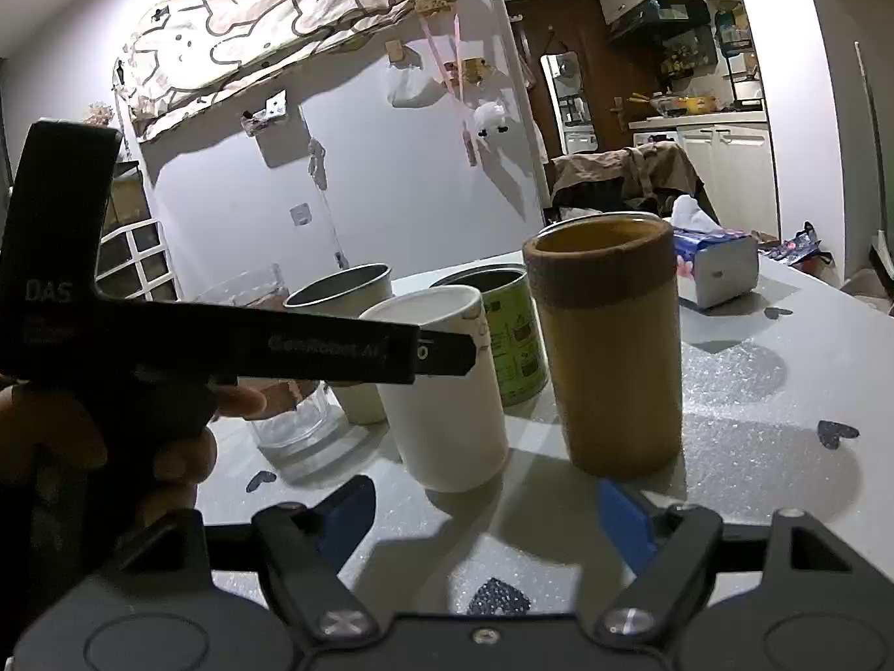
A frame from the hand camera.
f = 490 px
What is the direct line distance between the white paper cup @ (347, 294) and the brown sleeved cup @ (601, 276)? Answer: 175 millimeters
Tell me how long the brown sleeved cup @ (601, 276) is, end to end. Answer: 136 millimeters
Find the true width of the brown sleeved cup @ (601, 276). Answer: 63 millimeters
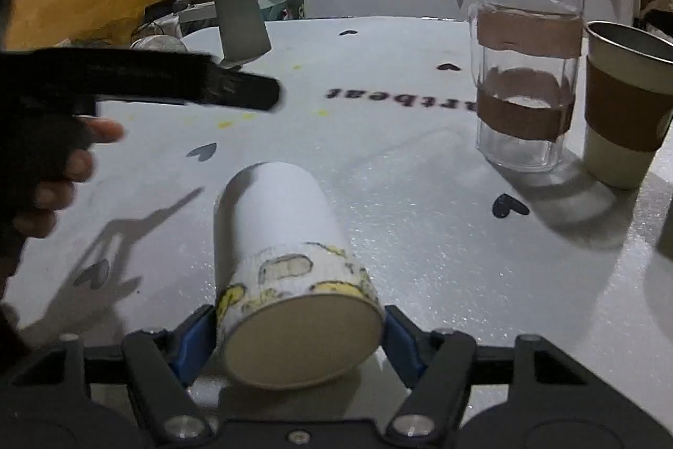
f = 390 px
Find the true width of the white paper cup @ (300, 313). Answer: 50 millimeters
